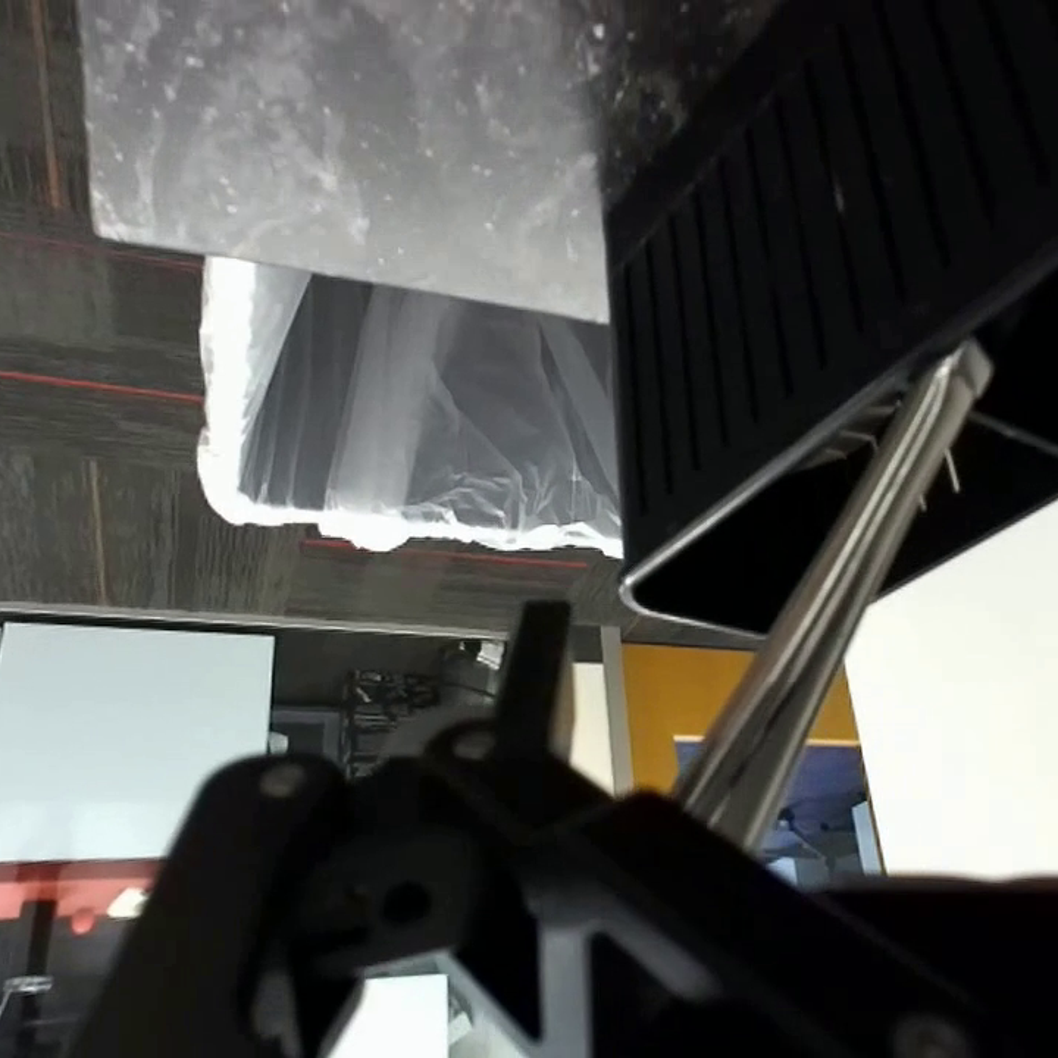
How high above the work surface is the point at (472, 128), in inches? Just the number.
0.0
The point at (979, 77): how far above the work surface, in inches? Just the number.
2.9
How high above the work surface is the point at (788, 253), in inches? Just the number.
2.7
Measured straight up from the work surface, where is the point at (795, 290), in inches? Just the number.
3.1
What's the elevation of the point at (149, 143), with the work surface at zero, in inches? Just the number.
0.0
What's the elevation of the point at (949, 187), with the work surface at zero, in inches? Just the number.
3.5
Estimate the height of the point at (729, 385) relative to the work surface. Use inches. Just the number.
3.4
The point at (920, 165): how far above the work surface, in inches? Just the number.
3.1
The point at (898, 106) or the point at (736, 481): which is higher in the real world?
point at (736, 481)
